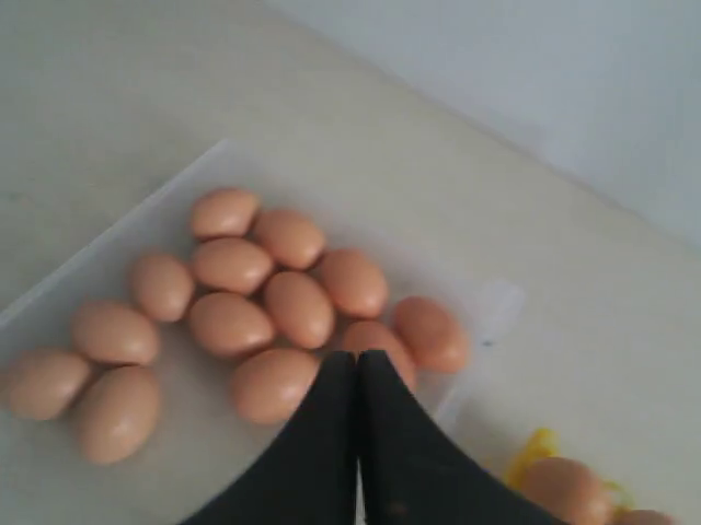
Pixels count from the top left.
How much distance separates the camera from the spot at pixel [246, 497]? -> That's 0.067 m.
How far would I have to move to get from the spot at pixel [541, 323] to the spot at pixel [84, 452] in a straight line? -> That's roughly 0.316 m.
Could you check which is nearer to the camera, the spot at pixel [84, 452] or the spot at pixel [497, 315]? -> The spot at pixel [84, 452] is closer.
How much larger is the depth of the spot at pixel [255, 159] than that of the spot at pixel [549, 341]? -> I'd say 0.071 m.
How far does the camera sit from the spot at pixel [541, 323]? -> Looks like 0.408 m.
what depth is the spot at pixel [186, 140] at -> Around 0.476 m.
